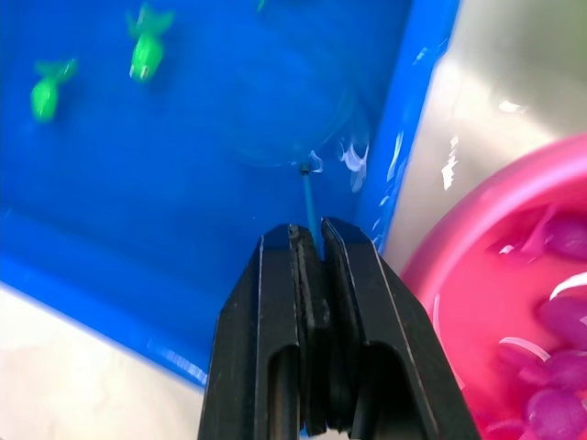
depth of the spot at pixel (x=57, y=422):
0.22 meters
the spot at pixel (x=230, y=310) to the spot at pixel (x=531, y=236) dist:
0.13 meters
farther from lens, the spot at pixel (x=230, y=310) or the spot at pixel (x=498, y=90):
the spot at pixel (x=498, y=90)
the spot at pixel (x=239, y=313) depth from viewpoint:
0.06 meters
